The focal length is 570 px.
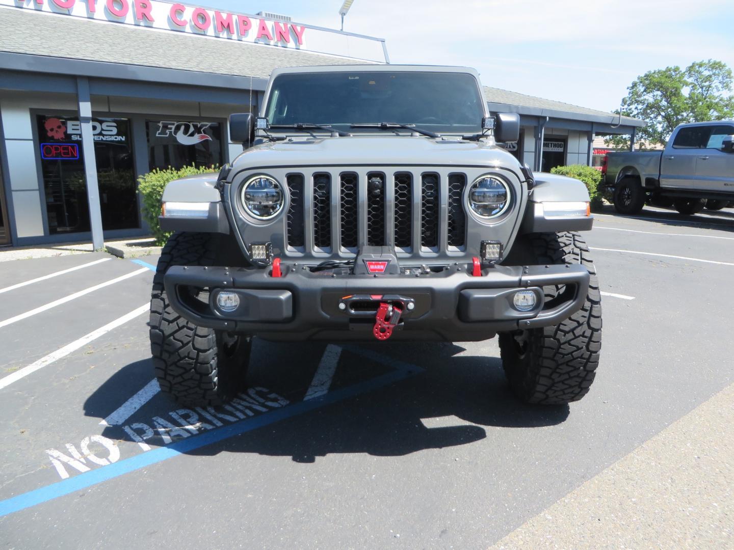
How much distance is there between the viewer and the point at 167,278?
8.52ft

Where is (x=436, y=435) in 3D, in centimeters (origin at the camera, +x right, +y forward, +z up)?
(37, 304, -86)

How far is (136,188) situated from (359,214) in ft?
35.0

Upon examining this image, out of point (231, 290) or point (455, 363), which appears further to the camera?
point (455, 363)

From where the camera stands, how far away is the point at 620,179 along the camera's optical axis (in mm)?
15328

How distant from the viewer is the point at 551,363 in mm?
2986

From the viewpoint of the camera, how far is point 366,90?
154 inches

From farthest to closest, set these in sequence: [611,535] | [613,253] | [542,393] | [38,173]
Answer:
[38,173], [613,253], [542,393], [611,535]

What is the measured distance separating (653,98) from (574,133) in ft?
127

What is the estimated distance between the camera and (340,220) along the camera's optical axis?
272 cm

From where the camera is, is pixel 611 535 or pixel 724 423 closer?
pixel 611 535

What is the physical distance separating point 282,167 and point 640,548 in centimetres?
217

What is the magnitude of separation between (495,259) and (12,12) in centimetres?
1379

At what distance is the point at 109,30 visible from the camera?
13102 mm

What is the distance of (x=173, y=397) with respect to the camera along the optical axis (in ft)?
10.4

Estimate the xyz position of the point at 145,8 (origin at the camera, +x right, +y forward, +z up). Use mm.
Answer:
(-5703, 14555, 6856)

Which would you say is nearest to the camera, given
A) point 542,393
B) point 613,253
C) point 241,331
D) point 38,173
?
point 241,331

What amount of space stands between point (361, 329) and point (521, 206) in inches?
38.6

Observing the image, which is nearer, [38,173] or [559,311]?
[559,311]

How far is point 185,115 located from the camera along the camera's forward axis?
1248cm

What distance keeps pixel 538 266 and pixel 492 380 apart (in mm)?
1348

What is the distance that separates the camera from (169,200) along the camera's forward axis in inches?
110

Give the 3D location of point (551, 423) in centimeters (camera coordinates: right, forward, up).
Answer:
(103, 315, -83)
